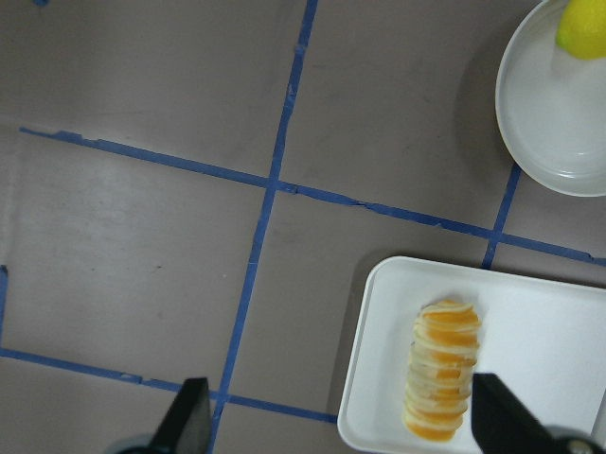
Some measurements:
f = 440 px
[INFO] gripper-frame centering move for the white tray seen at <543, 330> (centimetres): right 24.5 / down 8.3
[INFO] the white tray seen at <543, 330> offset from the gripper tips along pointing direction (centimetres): 30.5
